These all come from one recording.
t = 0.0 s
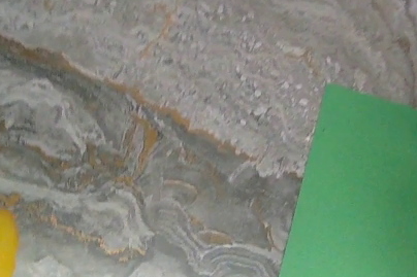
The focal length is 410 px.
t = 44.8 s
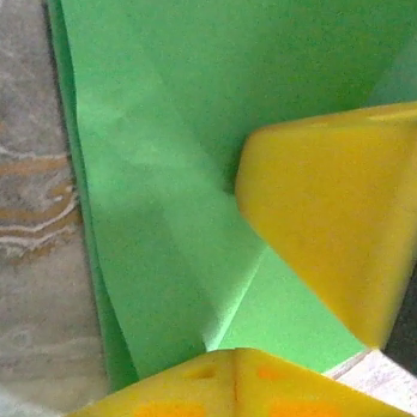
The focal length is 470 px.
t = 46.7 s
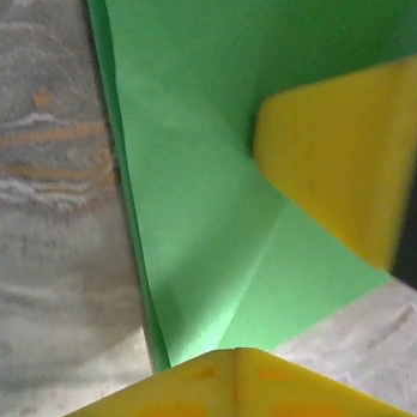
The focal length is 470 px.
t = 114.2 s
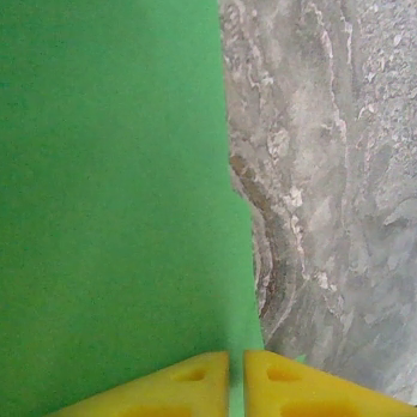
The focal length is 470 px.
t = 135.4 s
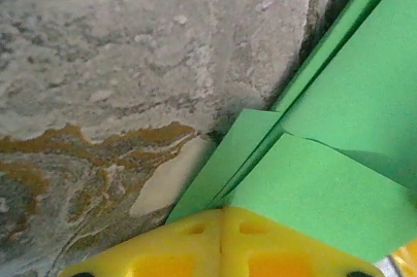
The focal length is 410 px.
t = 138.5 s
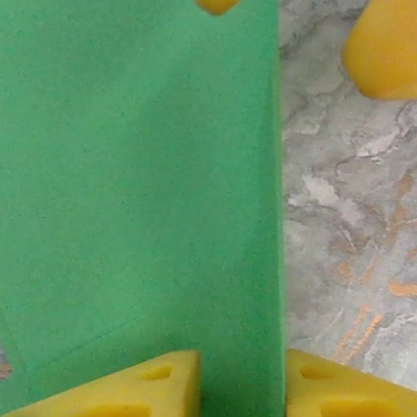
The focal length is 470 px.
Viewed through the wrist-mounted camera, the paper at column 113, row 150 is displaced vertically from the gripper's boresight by 3 cm up.
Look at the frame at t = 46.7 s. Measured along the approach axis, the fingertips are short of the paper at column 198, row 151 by 2 cm.
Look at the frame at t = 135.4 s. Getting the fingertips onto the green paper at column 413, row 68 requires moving 5 cm right, 3 cm up and 3 cm forward.
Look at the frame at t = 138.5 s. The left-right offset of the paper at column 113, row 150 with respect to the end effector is 3 cm left.
